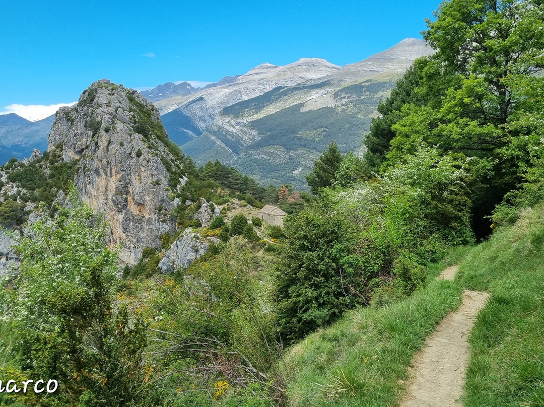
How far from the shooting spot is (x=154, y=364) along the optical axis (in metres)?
6.71

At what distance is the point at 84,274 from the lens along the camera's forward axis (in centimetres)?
449

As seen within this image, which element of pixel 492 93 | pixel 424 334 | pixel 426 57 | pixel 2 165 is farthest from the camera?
pixel 2 165

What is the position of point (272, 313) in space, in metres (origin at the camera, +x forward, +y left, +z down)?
(10.55, -0.03, 3.77)

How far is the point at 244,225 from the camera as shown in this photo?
3356cm

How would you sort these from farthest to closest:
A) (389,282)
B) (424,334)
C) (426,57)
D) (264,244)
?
(264,244) > (426,57) > (389,282) > (424,334)

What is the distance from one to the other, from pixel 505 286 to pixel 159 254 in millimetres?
45082

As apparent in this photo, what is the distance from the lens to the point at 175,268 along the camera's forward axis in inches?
1150

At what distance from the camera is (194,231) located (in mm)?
34312

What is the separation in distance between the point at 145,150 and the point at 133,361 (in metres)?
51.7

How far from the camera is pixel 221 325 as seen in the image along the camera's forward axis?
390 inches

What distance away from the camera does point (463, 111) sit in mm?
14609

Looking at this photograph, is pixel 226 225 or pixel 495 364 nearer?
pixel 495 364

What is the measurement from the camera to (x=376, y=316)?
6.76 metres

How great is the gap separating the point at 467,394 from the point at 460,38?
16473 millimetres

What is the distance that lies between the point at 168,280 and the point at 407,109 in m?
18.1

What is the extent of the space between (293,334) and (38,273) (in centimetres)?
732

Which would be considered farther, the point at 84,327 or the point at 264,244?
the point at 264,244

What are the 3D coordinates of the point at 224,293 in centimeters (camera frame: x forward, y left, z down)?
(994, 153, 293)

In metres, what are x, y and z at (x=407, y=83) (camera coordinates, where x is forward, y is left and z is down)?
(26.44, -11.67, -10.36)

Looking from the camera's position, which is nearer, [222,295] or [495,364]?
[495,364]

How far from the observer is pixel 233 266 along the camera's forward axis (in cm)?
983

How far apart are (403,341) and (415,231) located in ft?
21.0
